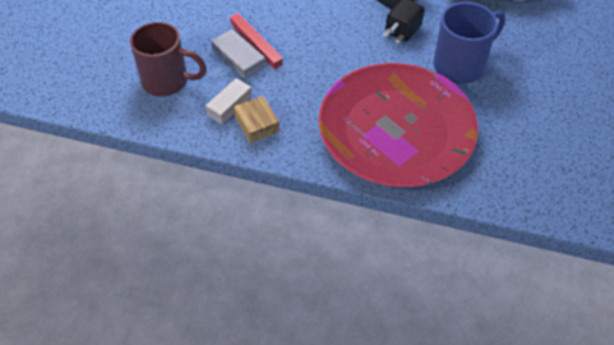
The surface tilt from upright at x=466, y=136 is 62°.
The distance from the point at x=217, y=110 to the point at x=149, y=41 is 5.8 inches.
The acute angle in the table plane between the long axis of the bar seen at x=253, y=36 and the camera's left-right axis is 54°.
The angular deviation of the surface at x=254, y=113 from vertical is 90°.
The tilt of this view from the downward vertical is 35°.
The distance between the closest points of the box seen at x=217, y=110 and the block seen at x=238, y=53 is 0.7 inches.
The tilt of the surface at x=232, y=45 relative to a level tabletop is 0°.
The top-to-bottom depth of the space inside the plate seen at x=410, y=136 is 0.7 inches.
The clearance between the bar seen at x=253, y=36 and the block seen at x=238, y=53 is 0.3 inches.
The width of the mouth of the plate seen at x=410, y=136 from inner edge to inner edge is 8.1 inches.
